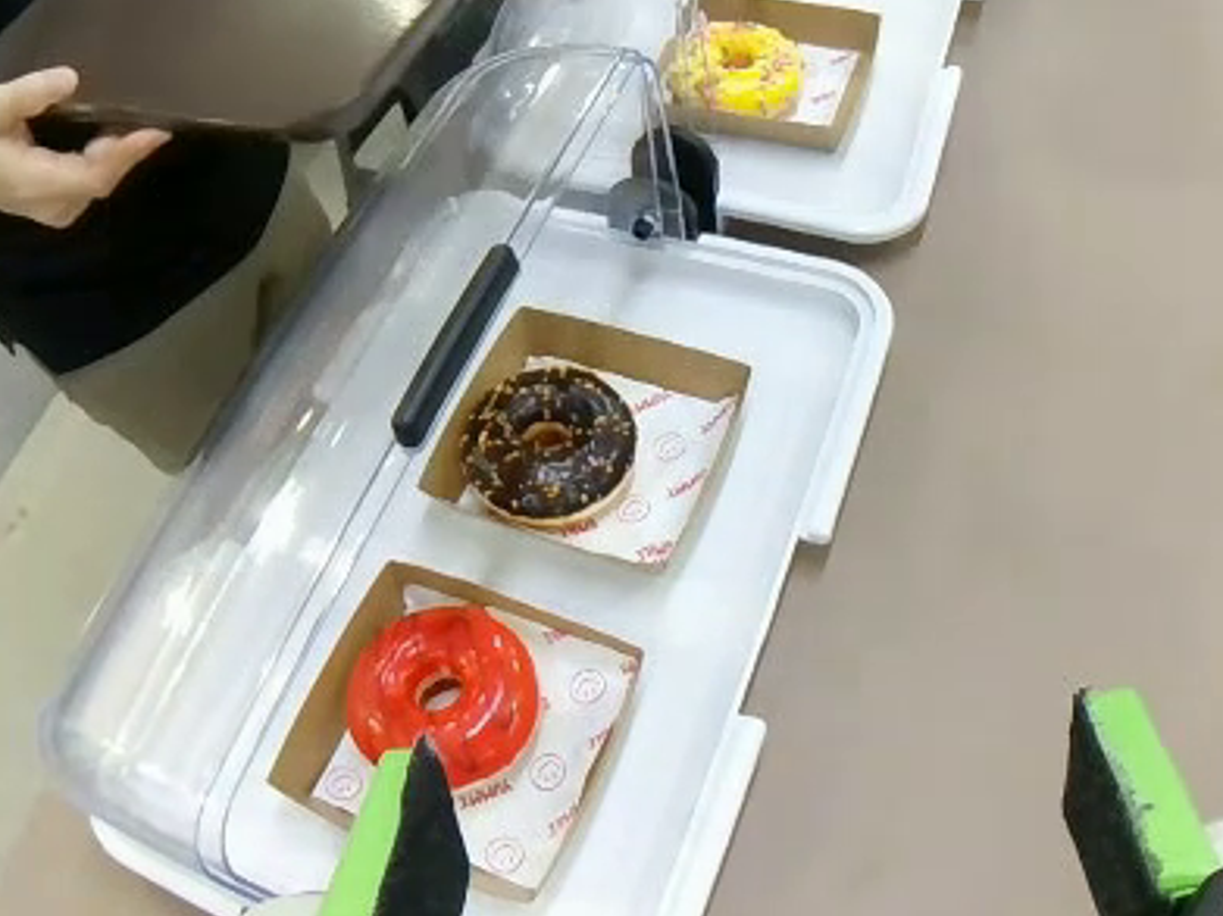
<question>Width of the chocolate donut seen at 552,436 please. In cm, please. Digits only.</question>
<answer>8.9</answer>
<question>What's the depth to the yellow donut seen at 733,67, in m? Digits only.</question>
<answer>0.764</answer>
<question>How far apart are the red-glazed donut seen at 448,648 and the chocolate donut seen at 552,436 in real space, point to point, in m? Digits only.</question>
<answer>0.130</answer>
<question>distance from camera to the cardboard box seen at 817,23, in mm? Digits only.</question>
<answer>795</answer>
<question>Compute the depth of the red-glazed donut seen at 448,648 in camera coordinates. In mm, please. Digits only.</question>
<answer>523</answer>
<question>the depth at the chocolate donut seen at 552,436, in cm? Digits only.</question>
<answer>59.5</answer>
